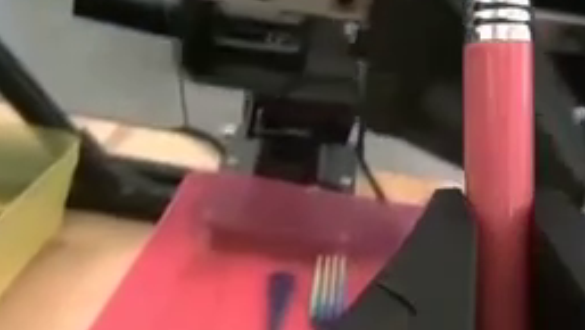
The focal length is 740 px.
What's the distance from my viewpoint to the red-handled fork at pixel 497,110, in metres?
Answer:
0.094 metres or so.
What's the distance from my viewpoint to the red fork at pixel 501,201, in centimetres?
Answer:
It's 9.4 centimetres away.
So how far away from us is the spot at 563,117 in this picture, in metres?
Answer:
The camera is 0.127 metres from the spot at 563,117.
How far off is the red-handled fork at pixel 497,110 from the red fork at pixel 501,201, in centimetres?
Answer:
1.2 centimetres
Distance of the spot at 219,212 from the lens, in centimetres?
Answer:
Its depth is about 60.4 centimetres.
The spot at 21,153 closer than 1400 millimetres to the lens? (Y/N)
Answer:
Y.
